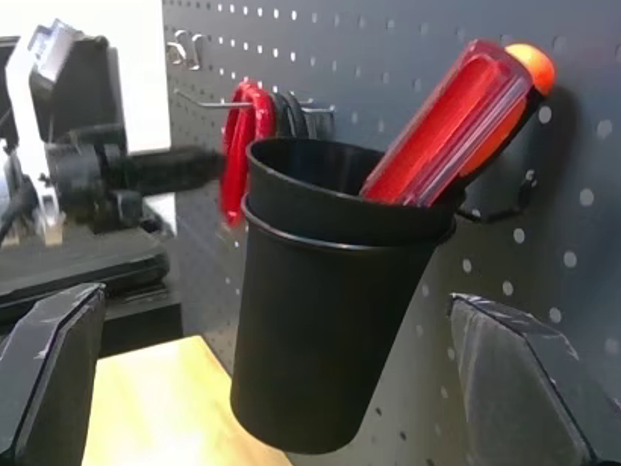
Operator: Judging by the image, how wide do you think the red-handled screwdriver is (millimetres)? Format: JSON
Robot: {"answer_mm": 28}
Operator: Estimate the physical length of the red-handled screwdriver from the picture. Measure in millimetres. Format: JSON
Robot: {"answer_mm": 68}
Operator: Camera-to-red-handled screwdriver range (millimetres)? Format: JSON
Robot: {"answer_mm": 179}
